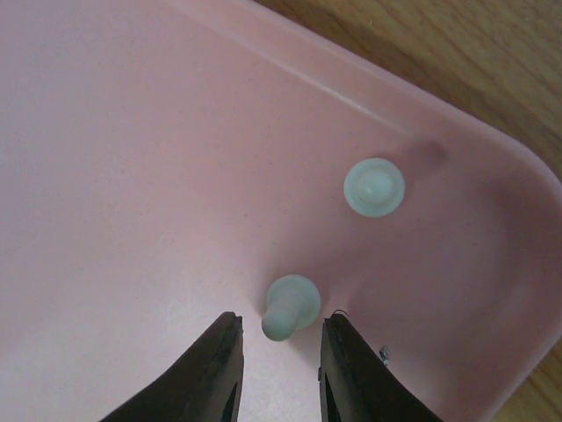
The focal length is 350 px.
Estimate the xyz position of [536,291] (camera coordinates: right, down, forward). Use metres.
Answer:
(0.063, 0.020, 0.084)

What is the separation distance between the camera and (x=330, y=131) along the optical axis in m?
0.099

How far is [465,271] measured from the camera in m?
0.092

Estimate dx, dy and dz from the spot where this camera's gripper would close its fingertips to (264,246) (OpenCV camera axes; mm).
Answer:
(-6, -23, 11)

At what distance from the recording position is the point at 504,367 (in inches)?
3.32

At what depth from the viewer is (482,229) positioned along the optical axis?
90 millimetres

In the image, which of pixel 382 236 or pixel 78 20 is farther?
pixel 78 20

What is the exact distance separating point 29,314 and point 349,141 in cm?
13.6

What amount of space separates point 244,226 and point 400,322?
0.176 feet

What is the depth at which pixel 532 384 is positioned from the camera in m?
0.091

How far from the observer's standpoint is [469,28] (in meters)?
0.090

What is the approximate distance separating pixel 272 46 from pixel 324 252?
0.201 feet

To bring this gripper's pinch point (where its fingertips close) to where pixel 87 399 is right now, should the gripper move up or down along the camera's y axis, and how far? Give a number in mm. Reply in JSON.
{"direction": "down", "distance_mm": 37}

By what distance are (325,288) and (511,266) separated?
0.049 meters

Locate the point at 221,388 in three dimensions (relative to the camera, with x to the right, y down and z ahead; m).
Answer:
(-0.012, 0.036, 0.069)

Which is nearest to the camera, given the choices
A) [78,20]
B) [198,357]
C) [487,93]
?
[198,357]

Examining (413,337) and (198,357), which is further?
(413,337)

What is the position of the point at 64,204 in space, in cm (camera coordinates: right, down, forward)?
(-7.9, -0.2, 12.5)

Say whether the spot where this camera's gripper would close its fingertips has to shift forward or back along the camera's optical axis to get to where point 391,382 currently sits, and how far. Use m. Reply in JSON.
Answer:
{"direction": "back", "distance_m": 0.037}

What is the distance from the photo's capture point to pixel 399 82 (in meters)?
0.083

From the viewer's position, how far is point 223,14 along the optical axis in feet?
0.327

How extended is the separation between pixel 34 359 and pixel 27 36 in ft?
0.400

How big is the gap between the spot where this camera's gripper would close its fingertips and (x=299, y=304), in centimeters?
0.8

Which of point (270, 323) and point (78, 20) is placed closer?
point (270, 323)

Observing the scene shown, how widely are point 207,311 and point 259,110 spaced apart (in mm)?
66

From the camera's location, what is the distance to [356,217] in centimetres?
9.8

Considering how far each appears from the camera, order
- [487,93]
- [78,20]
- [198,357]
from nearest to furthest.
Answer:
[198,357], [487,93], [78,20]
